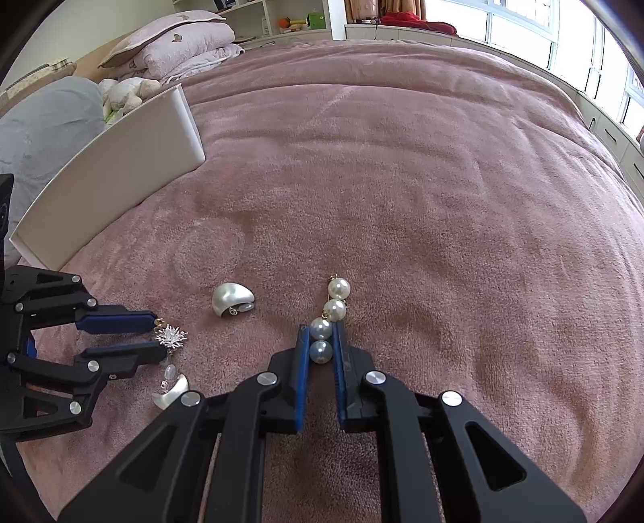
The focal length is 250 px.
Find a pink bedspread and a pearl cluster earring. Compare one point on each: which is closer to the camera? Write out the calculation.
Pink bedspread: pixel (443, 178), depth ≈ 16.3 cm
Pearl cluster earring: pixel (334, 311), depth ≈ 11.7 cm
Comparison: 11.7 < 16.3
Answer: pearl cluster earring
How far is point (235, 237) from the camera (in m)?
0.16
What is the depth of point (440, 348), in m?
0.10
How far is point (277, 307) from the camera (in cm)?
12.7
